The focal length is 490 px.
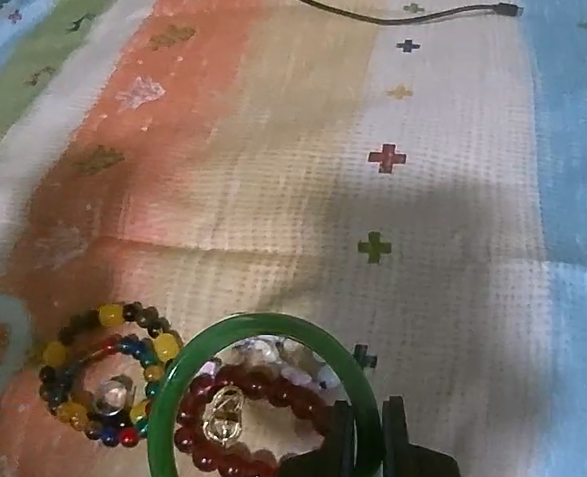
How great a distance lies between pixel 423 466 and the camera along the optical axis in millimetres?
85

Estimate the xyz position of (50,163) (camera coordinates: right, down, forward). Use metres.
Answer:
(-0.175, -0.057, 0.320)

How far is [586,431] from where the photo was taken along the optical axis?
166 millimetres

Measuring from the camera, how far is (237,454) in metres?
0.196

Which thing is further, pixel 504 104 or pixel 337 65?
pixel 337 65

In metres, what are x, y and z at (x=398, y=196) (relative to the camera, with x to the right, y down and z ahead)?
(0.053, -0.022, 0.247)

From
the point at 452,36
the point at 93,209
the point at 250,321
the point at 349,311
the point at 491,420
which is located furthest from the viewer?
the point at 452,36

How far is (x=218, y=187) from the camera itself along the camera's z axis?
0.276 metres

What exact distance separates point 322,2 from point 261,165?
174 millimetres

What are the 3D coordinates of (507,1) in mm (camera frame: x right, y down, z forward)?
(160, -196, 334)

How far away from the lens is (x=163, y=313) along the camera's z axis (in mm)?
242

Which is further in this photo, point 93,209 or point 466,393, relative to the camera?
point 93,209

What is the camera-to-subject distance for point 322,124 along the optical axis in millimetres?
287

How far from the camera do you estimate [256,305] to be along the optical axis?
0.233 metres

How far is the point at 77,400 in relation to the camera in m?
0.221

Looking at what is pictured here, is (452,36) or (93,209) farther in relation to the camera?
(452,36)

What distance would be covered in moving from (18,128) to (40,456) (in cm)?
26.7

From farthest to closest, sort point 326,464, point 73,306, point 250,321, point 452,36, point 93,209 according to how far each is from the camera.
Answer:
point 452,36, point 93,209, point 73,306, point 250,321, point 326,464

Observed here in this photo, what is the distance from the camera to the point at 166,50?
1.197ft

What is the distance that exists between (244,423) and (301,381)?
1.24 inches

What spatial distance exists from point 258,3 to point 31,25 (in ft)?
0.969

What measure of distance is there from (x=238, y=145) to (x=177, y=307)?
4.14 inches

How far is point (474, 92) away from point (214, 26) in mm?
212
